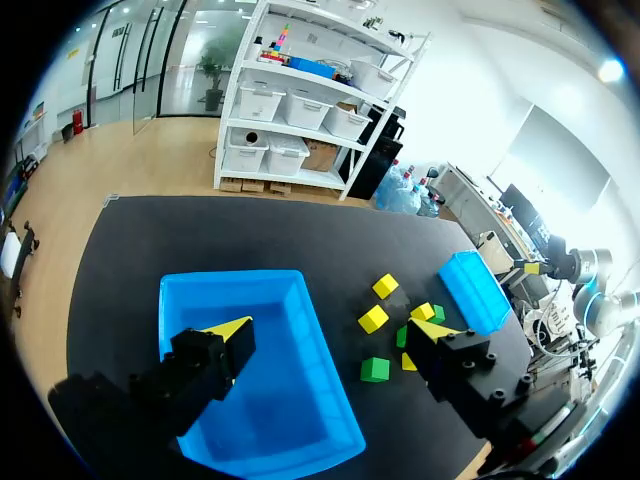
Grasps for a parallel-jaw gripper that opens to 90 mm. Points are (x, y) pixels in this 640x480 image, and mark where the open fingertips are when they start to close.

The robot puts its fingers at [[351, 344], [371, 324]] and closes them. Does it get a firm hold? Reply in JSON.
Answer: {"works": false, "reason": "finger_hits_object"}

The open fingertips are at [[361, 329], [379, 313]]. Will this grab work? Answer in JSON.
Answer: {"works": true}

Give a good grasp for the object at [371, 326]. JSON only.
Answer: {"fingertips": [[360, 312], [377, 332]]}

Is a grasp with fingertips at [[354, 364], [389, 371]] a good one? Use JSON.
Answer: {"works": true}

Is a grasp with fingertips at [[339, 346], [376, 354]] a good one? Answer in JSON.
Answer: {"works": false, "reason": "slips"}

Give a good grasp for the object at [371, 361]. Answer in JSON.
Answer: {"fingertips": [[370, 356], [374, 386]]}

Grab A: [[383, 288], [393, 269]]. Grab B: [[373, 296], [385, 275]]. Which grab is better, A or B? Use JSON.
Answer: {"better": "B", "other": "finger_hits_object"}

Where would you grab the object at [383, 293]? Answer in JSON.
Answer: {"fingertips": [[373, 278], [392, 298]]}

